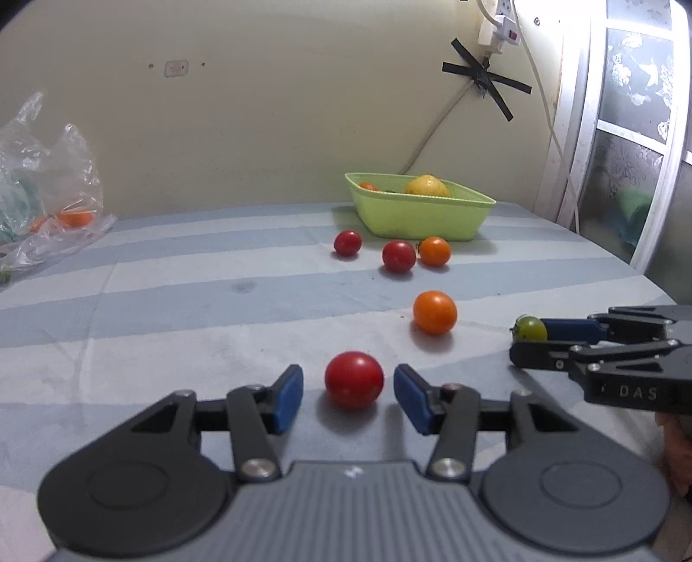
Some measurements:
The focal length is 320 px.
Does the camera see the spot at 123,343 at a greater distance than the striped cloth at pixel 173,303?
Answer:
No
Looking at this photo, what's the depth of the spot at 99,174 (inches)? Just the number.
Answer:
13.6
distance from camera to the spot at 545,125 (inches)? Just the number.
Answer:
22.9
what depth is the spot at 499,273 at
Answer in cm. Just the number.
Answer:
32.3
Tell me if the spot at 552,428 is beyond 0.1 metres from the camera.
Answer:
No
